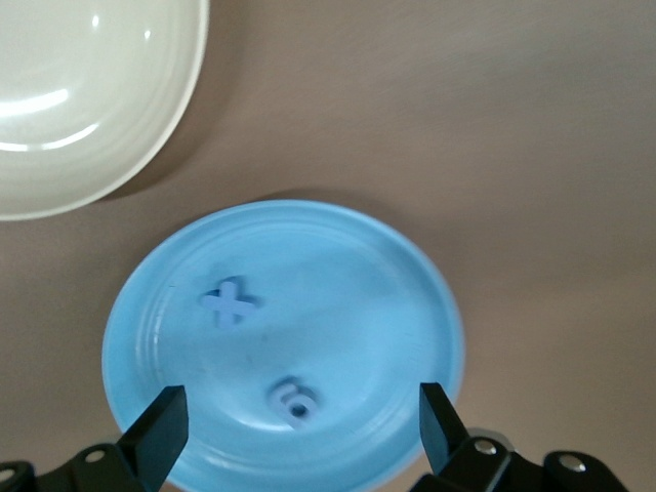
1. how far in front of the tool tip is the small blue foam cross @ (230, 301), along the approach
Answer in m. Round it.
0.06
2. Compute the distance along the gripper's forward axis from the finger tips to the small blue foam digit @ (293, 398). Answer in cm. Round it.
7
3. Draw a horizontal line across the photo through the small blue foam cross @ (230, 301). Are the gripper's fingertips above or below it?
Below.
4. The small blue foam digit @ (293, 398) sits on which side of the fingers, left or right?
left
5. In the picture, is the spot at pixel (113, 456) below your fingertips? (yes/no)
Yes.
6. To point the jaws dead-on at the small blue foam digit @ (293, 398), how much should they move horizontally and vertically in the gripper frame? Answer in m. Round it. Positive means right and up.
[-0.01, -0.04]
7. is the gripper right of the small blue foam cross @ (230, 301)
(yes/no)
Yes.
